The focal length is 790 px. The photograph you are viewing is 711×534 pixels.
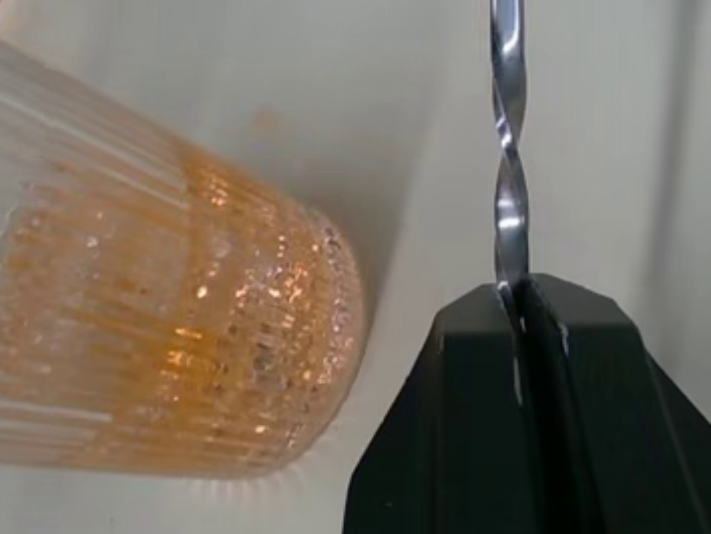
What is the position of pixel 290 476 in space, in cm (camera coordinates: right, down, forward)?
(-1.4, 4.7, 18.2)

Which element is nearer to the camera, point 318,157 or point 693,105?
point 693,105

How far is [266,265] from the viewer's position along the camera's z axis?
6.14 inches

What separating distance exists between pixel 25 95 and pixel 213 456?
76 mm

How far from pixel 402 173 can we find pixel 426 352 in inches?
4.42

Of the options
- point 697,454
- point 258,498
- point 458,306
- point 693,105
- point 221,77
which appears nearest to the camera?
point 697,454

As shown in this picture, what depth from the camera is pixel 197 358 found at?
14.5 cm

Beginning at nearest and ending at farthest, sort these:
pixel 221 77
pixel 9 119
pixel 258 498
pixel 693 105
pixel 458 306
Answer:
1. pixel 458 306
2. pixel 9 119
3. pixel 693 105
4. pixel 258 498
5. pixel 221 77

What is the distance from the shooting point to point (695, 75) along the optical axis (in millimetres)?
149

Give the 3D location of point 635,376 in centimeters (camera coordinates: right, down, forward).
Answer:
(2.5, 1.0, 6.9)

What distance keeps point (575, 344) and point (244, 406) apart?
0.095 m

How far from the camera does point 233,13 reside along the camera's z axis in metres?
0.238

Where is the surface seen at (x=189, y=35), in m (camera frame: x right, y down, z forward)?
(-0.051, -0.072, 0.247)

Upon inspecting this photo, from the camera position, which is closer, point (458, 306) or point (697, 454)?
point (697, 454)

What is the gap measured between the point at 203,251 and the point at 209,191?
1.3 cm

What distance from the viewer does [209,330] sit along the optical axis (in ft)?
0.478

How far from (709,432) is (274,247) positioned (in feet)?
0.347

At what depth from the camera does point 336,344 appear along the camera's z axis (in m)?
0.168

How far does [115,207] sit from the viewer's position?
130 mm

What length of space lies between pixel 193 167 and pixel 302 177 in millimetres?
55

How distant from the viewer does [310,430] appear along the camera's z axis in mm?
173

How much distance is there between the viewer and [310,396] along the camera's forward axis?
16.7 centimetres

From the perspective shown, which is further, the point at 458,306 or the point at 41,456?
the point at 41,456
